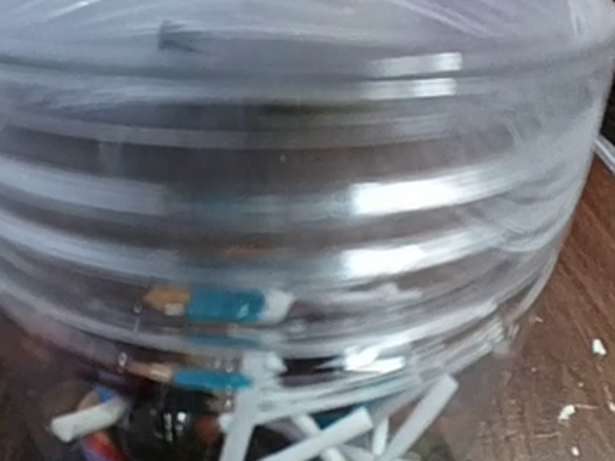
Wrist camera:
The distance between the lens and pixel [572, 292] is 7.9 inches.
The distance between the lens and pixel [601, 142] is 11.8 inches.
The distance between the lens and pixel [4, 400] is 5.8 inches.
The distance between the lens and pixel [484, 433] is 6.0 inches.
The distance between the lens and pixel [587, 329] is 7.3 inches.
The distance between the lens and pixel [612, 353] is 6.9 inches.
